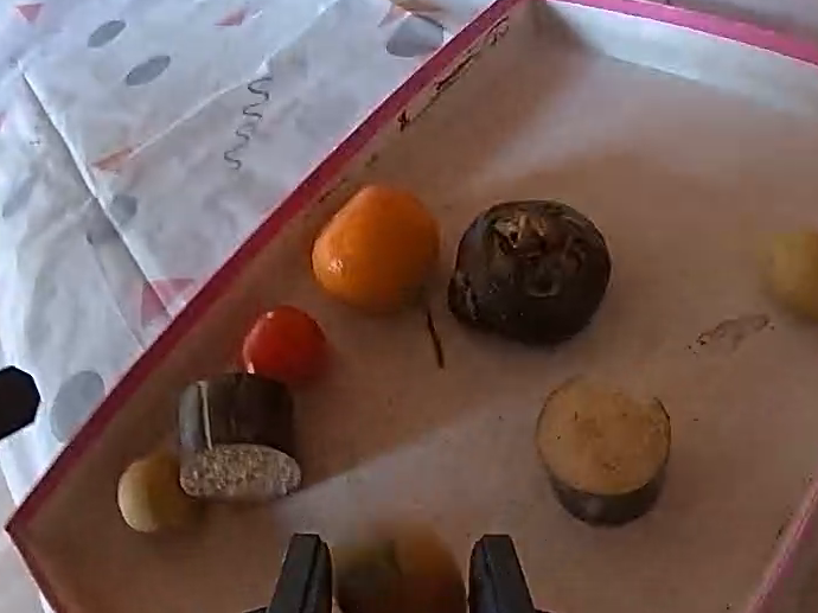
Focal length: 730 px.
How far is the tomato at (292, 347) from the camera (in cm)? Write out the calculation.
Real size: about 2.7 cm
Edges: (249, 329), (327, 363)
Size in the image = sqrt((327 - 249)^2 + (363 - 329)^2) = 85 px
Distance = focal length * real size / size in the image = 730 * 2.7 / 85 = 23.2 cm
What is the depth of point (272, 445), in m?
0.195
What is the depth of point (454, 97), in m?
0.279
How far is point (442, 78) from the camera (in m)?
0.271
